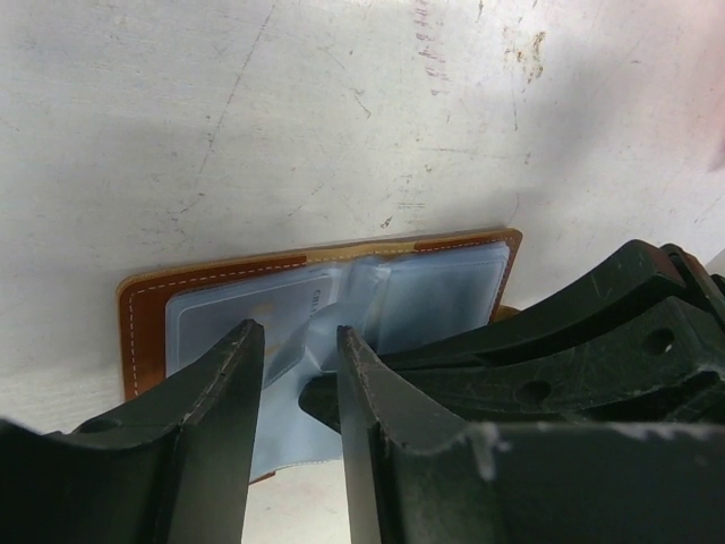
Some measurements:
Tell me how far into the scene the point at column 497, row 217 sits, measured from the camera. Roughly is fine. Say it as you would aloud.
twenty centimetres
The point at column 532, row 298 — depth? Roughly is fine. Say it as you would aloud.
twenty-five centimetres
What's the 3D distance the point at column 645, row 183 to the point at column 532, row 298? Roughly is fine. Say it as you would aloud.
eight centimetres
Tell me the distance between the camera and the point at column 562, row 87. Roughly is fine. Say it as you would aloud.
nineteen centimetres
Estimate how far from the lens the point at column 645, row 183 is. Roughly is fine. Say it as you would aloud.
twenty-six centimetres
